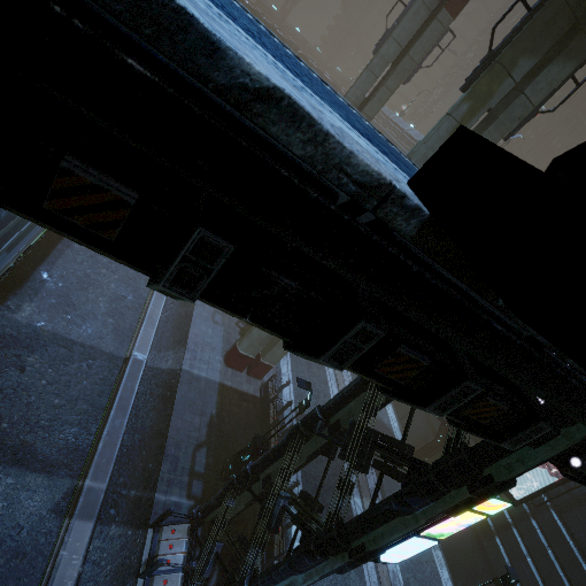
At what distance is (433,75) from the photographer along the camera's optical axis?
76.4 m

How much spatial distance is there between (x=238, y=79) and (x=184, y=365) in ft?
53.5

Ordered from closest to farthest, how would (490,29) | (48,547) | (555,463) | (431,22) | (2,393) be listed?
(555,463) < (48,547) < (2,393) < (431,22) < (490,29)

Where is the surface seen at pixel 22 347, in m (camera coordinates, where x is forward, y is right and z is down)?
(13.67, -9.66, 1.94)

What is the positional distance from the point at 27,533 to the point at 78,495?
4.53 feet

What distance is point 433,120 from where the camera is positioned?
6242 centimetres

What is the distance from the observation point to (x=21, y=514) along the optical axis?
417 inches

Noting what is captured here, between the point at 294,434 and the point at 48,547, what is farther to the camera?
the point at 48,547

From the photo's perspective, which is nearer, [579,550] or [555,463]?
[555,463]

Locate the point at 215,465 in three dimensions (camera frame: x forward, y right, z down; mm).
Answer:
(13860, -2837, 6388)

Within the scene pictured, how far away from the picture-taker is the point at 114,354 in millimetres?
15744

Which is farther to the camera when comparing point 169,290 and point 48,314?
point 48,314

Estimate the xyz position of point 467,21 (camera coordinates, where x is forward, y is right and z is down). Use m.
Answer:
(70.91, 34.81, -54.22)

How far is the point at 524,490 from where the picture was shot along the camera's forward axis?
53.1ft

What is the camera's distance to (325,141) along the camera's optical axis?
41.5 inches

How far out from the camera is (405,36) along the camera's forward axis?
61.9 feet

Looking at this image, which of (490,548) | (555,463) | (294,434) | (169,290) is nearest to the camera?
(169,290)

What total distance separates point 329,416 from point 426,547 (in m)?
3.28

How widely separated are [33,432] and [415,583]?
16133 mm

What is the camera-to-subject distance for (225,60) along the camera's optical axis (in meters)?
0.92

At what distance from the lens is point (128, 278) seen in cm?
1921

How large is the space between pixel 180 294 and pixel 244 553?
1106cm

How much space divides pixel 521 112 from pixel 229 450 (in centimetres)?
1582
